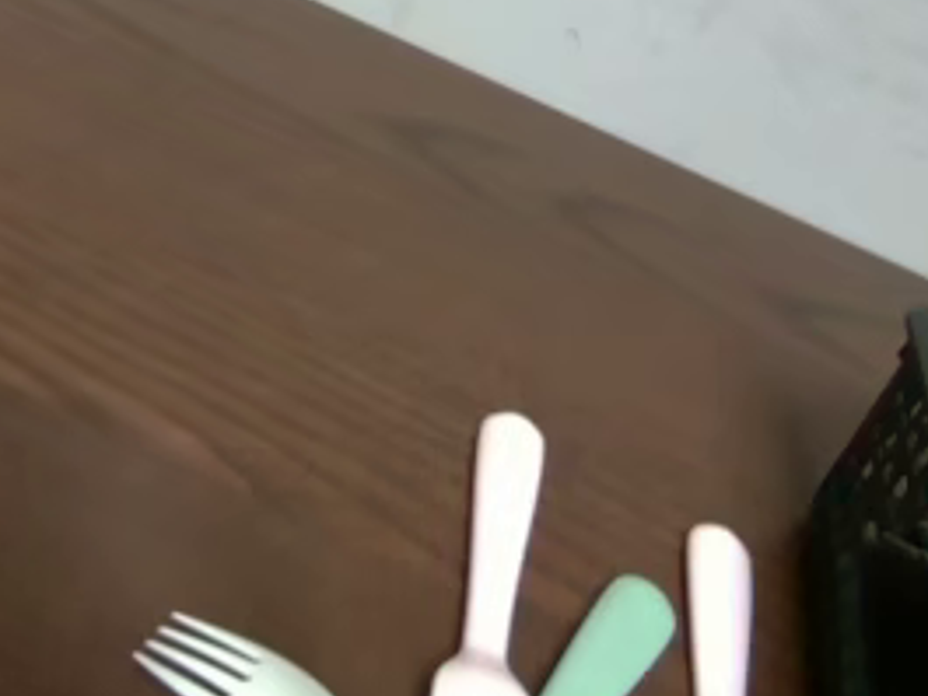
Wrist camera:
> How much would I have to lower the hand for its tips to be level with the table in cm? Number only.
17.3
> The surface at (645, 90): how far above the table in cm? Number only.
3.9
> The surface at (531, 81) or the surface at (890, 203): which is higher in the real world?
surface at (890, 203)
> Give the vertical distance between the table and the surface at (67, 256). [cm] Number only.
0.0
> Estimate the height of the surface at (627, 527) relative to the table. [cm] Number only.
0.0
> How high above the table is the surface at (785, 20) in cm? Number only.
10.4
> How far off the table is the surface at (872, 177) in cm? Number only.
4.8
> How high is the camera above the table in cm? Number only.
24.9
